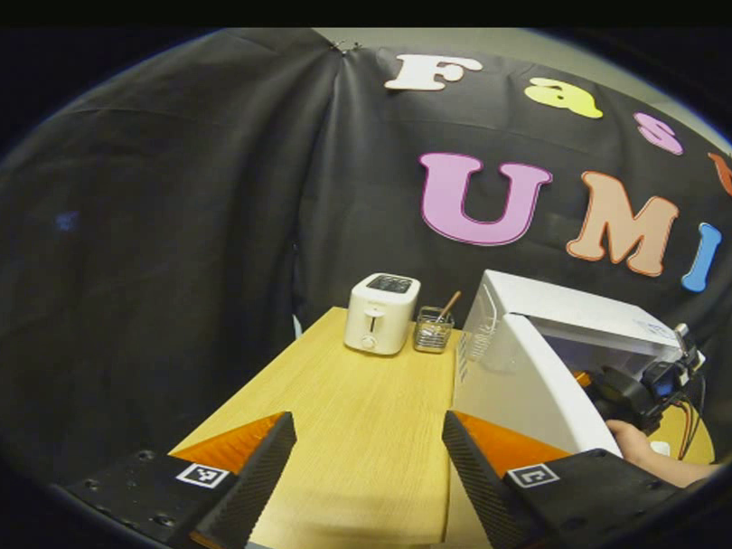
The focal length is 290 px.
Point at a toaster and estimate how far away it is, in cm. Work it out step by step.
Position in the image: (381, 306)
Edges: (348, 305), (410, 319)
Apparent span = √((410 - 348)² + (319 - 305)²) = 64 px
Actual span ≈ 12.4 cm
Distance = focal length · actual span / apparent span = 290 · 12.4 / 64 = 56.2 cm
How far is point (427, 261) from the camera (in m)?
0.71
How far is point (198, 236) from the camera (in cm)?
46.4
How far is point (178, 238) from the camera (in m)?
0.42
